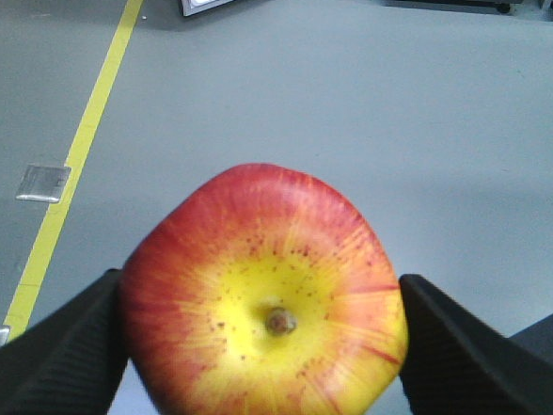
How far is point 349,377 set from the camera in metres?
0.106

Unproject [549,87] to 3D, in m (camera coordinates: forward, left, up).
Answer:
(1.510, -0.880, 0.387)

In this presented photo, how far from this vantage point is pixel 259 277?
0.365 feet

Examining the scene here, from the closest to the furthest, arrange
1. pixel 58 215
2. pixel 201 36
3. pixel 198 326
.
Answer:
pixel 198 326 → pixel 58 215 → pixel 201 36

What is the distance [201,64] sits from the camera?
1516 millimetres

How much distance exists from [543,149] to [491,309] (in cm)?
55.3

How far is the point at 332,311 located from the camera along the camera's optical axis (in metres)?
0.111

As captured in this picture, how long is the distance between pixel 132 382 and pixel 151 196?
0.476 meters

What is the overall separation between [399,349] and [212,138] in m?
1.292

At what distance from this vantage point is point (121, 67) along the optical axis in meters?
1.500

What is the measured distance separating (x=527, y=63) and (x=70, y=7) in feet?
5.247

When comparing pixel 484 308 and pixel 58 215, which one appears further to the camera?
pixel 58 215

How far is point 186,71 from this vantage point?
1498mm

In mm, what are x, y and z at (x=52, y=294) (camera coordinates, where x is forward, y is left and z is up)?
(1125, 541, -209)

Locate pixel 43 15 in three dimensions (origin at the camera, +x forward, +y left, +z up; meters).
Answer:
(1.614, 0.825, 0.682)

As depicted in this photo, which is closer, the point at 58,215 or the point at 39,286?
the point at 39,286

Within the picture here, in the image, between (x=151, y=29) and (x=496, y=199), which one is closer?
(x=496, y=199)

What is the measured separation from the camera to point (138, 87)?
145.8cm

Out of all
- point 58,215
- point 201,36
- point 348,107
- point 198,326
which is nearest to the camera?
point 198,326

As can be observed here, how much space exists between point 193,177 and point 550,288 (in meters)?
0.963

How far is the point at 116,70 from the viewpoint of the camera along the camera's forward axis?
4.902 feet

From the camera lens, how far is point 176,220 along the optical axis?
11.7cm

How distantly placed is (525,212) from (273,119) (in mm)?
749
